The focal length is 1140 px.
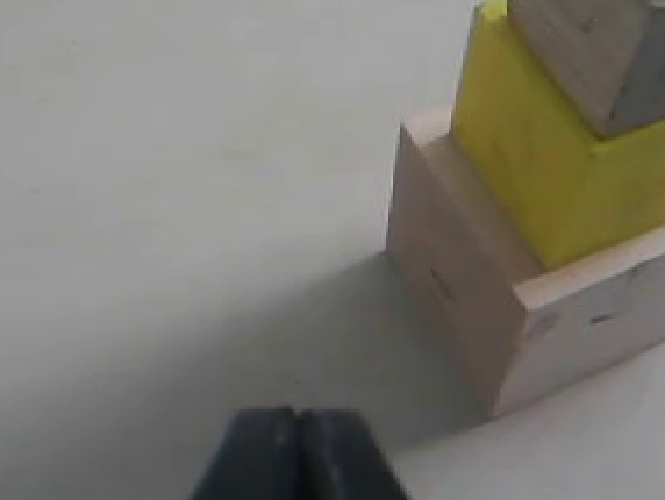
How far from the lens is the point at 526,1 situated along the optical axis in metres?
0.305

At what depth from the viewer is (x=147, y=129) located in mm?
475

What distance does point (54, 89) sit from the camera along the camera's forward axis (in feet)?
1.592

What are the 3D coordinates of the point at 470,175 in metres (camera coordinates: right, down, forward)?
(0.044, -0.024, 0.365)

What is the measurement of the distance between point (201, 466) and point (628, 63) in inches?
8.14

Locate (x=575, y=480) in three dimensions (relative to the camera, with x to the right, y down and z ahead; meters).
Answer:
(0.082, 0.078, 0.398)

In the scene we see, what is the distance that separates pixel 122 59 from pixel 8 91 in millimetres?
51

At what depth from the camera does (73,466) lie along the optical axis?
1.297ft

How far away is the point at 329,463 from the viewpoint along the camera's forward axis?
0.338 ft

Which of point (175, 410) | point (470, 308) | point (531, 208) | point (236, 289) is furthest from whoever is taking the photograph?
point (236, 289)

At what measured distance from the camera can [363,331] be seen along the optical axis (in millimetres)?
426

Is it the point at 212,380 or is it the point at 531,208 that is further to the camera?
the point at 212,380

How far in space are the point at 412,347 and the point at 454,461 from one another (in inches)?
1.78

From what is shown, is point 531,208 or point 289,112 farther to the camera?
point 289,112

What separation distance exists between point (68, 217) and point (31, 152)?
0.038 meters

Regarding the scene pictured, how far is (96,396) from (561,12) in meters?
0.217

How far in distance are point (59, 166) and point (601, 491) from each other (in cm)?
24.2

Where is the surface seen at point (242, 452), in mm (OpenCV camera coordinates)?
(-8, 18, 105)

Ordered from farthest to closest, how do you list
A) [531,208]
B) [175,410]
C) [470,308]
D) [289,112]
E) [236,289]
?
[289,112] > [236,289] > [175,410] > [470,308] > [531,208]

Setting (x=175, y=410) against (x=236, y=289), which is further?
(x=236, y=289)

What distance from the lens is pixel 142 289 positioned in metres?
0.434

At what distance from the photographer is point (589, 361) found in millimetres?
404

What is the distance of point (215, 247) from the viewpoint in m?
0.444
